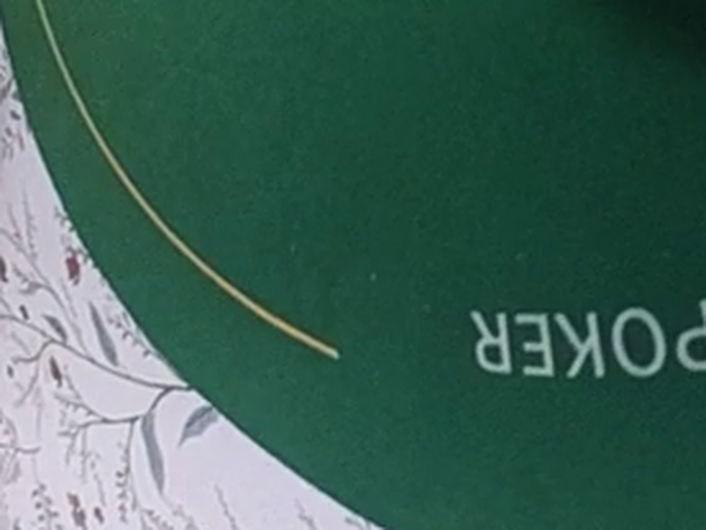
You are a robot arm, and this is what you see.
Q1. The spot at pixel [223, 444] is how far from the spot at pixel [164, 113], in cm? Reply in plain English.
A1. About 8.6 cm apart.

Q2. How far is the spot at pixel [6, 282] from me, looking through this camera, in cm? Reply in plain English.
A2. Around 33.6 cm.

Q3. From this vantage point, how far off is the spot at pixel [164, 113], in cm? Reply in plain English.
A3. It's about 21.2 cm away.

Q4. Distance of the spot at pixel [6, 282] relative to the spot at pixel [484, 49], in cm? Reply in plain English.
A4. Around 26.2 cm, point to point.

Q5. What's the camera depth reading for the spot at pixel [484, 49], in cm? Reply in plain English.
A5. It's 13.5 cm away.

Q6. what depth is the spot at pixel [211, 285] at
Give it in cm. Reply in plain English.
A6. The spot at pixel [211, 285] sits about 20.9 cm away.

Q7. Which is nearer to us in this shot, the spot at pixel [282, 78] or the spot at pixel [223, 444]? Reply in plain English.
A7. The spot at pixel [282, 78], by the look of it.

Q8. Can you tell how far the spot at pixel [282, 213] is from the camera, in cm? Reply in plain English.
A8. Maybe 18.3 cm.

